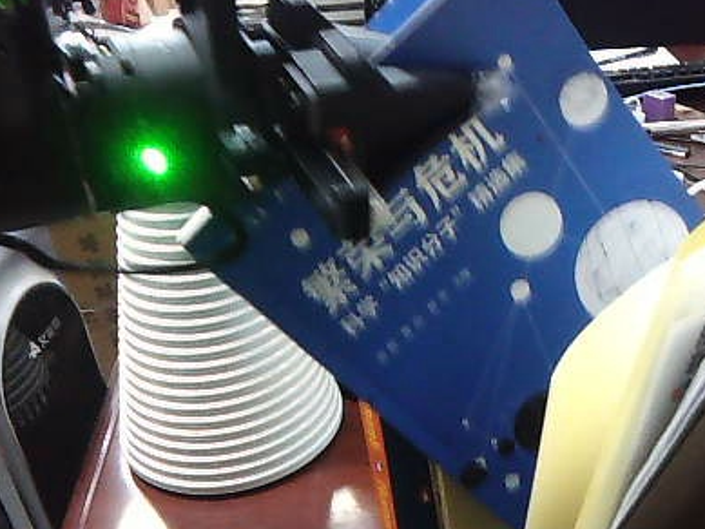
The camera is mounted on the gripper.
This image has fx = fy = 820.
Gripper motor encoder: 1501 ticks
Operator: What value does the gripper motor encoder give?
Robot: 1501 ticks
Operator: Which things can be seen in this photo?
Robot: There is a blue book, a white ribbed cone, a black device with a green light, a black and grey device, a cable, and some yellow and white papers or folders.
Operator: Report the point-to-point distance between the blue book at (482, 296) and pixel (459, 20). (Unit: cm) Roughly is fine. Digits only.
Robot: 11
Operator: I'd like the distance from the camera to pixel (615, 439). (Unit: cm) Roughly is fine. Digits only.
Robot: 22
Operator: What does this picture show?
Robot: A dark gripper with a glowing green light is in front of a tilted blue book with Chinese text, above a cluttered desk with a white ribbed cone-shaped object.
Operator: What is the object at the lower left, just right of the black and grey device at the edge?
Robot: A white ribbed cone-shaped object
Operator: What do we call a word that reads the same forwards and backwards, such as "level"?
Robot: A word that reads the same in both directions is called a palindrome.
